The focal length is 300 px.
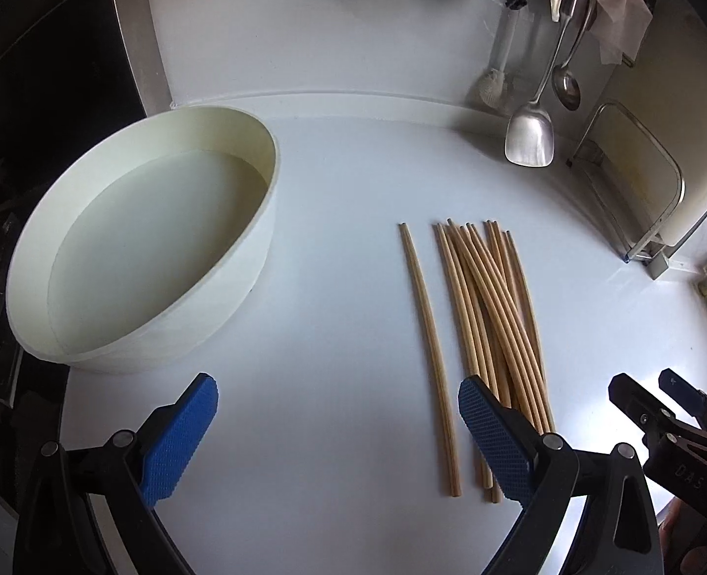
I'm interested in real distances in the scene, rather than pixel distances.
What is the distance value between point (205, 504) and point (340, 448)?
0.10 metres

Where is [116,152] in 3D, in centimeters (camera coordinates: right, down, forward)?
(-27.9, -16.4, 25.1)

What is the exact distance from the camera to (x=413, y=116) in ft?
1.30

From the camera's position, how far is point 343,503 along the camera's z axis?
16.1 centimetres

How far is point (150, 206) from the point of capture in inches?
9.84

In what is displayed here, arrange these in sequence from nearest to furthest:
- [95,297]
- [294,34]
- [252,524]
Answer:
[252,524] → [95,297] → [294,34]

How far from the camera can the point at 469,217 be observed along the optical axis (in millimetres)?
305

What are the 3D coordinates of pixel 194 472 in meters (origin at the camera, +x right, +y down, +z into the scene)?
(-0.108, 0.128, 0.159)

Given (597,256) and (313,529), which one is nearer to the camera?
(313,529)

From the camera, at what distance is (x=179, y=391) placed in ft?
0.62

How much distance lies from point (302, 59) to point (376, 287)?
1.074 feet

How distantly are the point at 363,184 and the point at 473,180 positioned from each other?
0.14m

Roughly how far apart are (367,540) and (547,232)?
0.36 metres

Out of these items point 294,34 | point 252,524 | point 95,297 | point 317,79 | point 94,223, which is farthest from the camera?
point 317,79

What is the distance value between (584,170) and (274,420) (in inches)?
22.02

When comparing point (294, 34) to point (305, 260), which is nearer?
point (305, 260)

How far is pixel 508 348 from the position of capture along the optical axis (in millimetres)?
217

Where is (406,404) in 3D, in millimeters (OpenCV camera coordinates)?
(38, 82, 201)

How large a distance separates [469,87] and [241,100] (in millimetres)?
336

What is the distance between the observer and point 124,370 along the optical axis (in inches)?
6.61

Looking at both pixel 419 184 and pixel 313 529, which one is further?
pixel 419 184

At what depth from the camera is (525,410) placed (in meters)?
0.19

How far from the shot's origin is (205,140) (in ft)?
0.94
